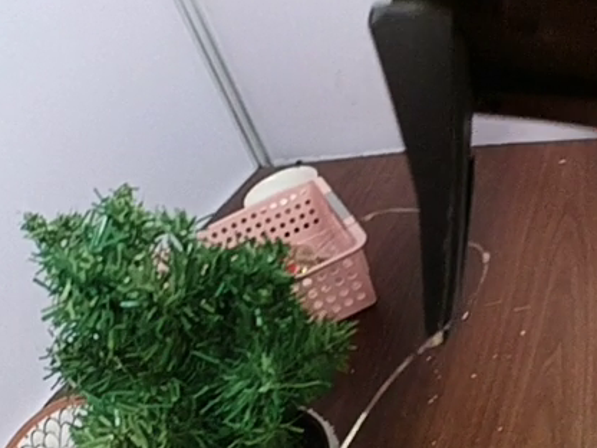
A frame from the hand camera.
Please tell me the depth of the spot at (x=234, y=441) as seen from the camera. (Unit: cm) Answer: The depth is 20.1 cm.
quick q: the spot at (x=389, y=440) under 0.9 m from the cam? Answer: Yes.
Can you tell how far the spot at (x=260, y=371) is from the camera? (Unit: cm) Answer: Depth: 19.7 cm.
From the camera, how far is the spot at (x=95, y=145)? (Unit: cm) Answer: Looks like 74.0 cm.
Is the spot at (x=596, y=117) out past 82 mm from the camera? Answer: Yes.
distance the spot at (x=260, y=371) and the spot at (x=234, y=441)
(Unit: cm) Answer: Roughly 3.8 cm.
